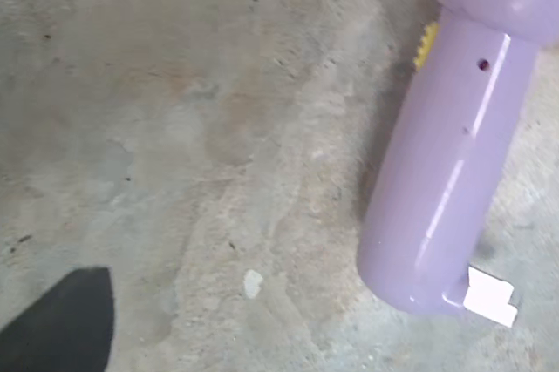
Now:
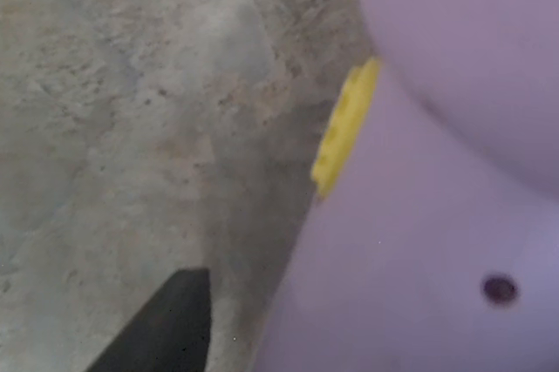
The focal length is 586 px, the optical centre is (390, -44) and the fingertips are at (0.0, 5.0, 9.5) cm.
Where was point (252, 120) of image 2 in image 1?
[371, 72]
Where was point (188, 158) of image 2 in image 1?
[341, 93]
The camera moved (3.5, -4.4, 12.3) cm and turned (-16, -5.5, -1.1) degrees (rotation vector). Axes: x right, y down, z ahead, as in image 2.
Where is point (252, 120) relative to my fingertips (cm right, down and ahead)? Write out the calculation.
Match in image 1: (371, 72)
Lens distortion: small
Without the rotation = (371, 72) rotated by (16, 5.5, 1.1) degrees = (427, -93)
Disparity in y = -93 − 120 = -213 px
Pixels from centre = -93 − (-44) = -49 px
Depth = (focal length × move down − pixels from centre × move ahead) ÷ disparity = (586 × (-4.4) − (-49) × 12.3) ÷ (-213) = (-2578.4 − (-602.7)) ÷ (-213) = -1975.7 ÷ (-213) = 9.3 cm
Right of the camera ≈ -2.2 cm
Down from the camera ≈ 2.4 cm
Offset = (right, down, depth) − fingertips = (-2.2, 2.4, 9.3) − (0.0, 5.0, 9.5) = (-2.2, -2.6, -0.2) cm
Is that point where the fingertips would close? no
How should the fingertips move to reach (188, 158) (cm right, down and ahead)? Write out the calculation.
Match in image 1: (341, 93)
Lens distortion: small
Without the rotation = (341, 93) rotated by (16, 5.5, 1.1) degrees = (397, -74)
Disparity in y = -74 − 158 = -232 px
Pixels from centre = -74 − (-44) = -30 px
Depth = (focal length × move down − pixels from centre × move ahead) ÷ disparity = (586 × (-4.4) − (-30) × 12.3) ÷ (-232) = (-2578.4 − (-369)) ÷ (-232) = -2209.4 ÷ (-232) = 9.5 cm
Right of the camera ≈ -3.3 cm
Down from the camera ≈ 3.1 cm
Offset = (right, down, depth) − fingertips = (-3.3, 3.1, 9.5) − (0.0, 5.0, 9.5) = (-3.3, -1.9, 0.0) cm
Is that point where the fingertips would close? maybe
